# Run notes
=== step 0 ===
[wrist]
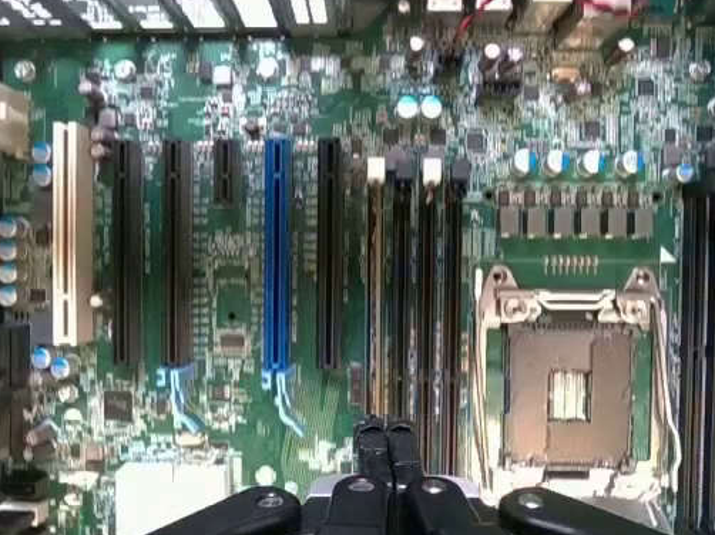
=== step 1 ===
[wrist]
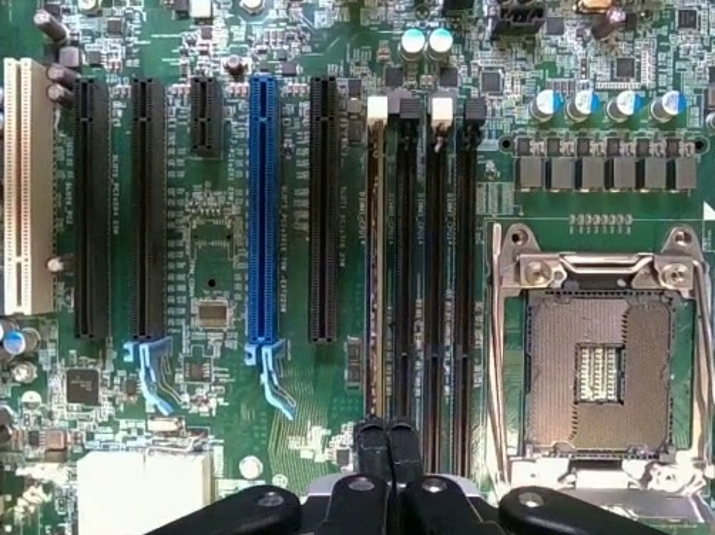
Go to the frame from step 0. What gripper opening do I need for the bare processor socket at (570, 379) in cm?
4.8 centimetres
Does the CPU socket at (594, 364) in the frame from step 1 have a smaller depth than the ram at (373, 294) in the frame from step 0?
yes
